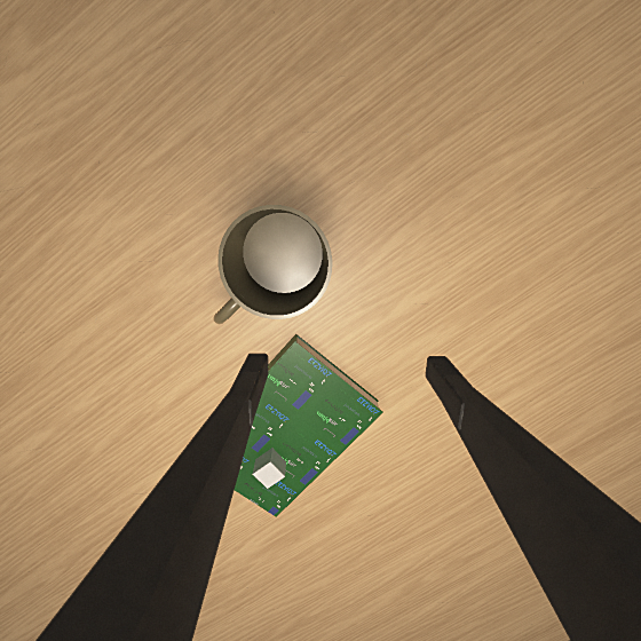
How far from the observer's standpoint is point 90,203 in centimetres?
31.5

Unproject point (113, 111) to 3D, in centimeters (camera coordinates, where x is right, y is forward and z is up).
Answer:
(-18.1, 29.5, 18.3)

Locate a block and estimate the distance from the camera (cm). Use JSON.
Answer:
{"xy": [269, 468], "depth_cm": 34.8}

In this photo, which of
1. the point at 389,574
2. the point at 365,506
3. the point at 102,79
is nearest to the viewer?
the point at 102,79

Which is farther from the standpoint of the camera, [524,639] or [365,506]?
[524,639]

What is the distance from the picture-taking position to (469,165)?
12.64 inches

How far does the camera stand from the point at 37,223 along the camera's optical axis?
0.318 metres

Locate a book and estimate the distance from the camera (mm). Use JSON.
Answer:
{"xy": [302, 422], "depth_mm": 362}

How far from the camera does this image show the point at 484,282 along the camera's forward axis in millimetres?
354

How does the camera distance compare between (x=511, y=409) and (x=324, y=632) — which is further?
(x=324, y=632)

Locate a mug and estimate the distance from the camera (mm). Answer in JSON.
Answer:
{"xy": [272, 263], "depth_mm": 334}

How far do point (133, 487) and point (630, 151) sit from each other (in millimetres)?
641

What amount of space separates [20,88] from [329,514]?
538 millimetres

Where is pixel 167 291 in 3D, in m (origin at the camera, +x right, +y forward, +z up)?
(-0.155, 0.341, 0.030)

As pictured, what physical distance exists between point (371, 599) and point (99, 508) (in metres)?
0.384

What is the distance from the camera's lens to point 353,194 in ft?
1.061

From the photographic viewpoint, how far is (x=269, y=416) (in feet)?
1.173

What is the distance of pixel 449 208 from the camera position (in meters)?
0.331

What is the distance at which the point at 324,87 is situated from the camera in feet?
0.976

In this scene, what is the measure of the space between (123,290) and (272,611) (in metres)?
0.477
